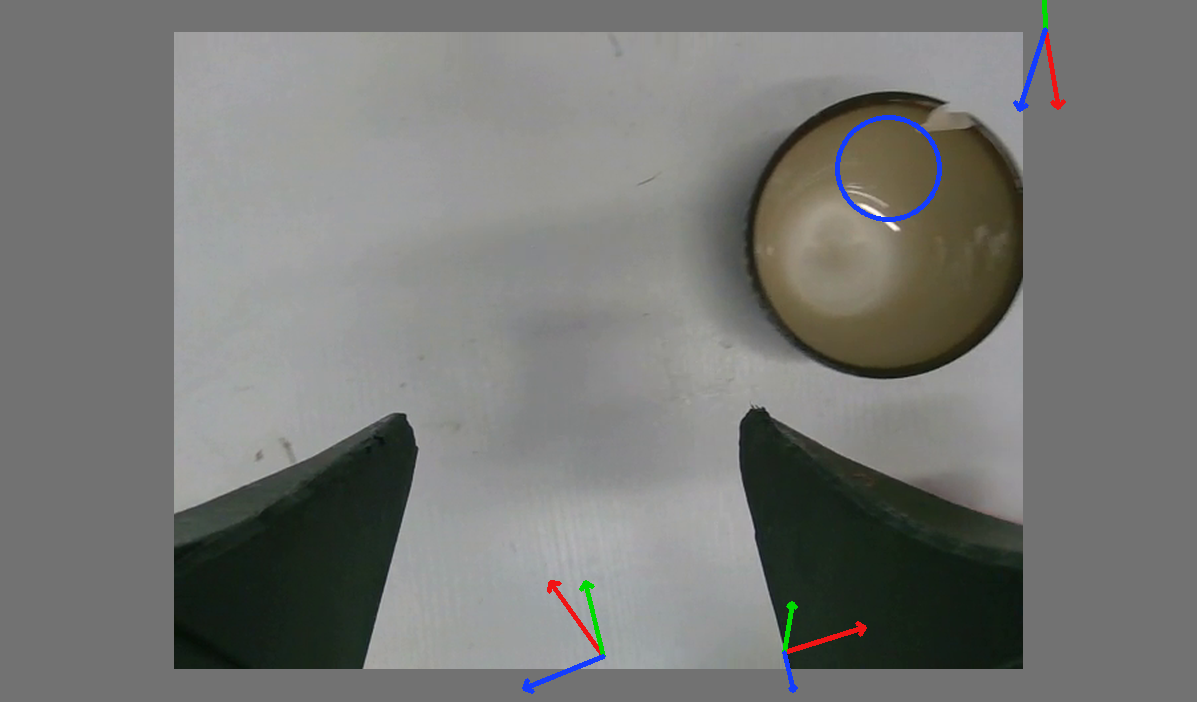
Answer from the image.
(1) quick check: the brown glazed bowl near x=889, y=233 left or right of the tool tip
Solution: Right
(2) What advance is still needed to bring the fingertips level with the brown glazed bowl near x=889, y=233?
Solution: 5.2 inches
